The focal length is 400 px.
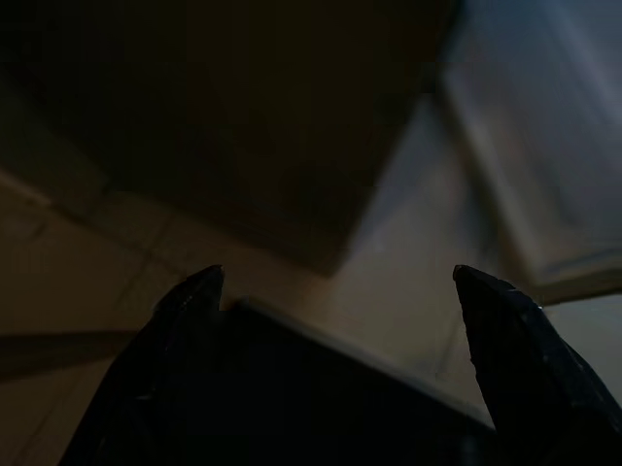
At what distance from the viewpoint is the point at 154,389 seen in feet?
0.234

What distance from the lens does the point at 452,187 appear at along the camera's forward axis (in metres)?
0.794

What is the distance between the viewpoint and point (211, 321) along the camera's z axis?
10.6 cm

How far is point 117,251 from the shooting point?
0.806 meters

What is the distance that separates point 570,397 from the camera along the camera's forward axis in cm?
6.6

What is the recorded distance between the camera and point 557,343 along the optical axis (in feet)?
0.247

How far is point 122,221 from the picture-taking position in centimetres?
82.3

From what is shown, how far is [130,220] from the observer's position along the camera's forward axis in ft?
2.703

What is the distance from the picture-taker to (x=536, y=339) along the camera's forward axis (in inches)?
3.00
